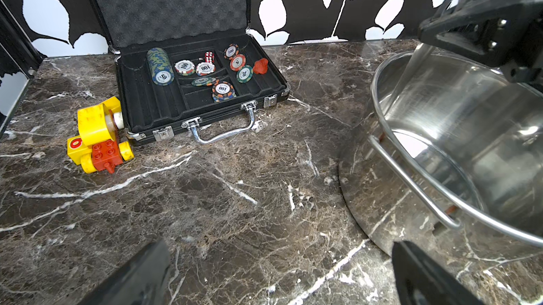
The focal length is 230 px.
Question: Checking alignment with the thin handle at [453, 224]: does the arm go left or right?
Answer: right

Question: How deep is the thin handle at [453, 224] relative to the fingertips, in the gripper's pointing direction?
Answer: The thin handle at [453, 224] is 0.086 m ahead.

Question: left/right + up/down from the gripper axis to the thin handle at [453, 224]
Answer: You'd move 0.159 m right and 0.087 m down.

